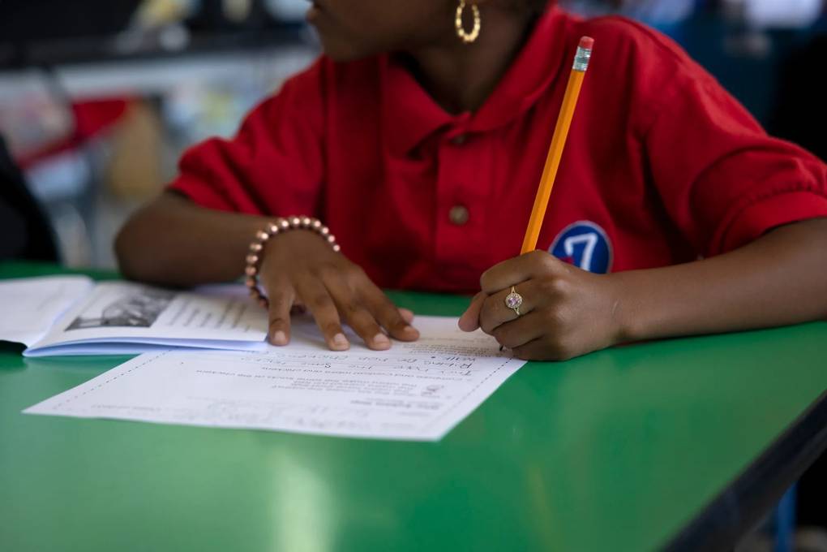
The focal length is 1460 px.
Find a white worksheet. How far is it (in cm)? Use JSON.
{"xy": [305, 386], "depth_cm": 78.5}
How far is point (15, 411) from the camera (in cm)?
78.3
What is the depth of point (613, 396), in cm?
76.8
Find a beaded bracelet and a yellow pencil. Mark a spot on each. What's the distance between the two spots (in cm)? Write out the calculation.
Beaded bracelet: pixel (270, 234), depth ≈ 97.5 cm
Yellow pencil: pixel (559, 142), depth ≈ 82.5 cm
Offset in the image plane ≈ 18.4 cm
Depth offset = 97.5 − 82.5 = 15.0 cm
Total distance = √(offset in the image plane² + depth offset²) = √(18.4² + 15.0²) = 23.7 cm
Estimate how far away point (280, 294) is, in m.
0.914
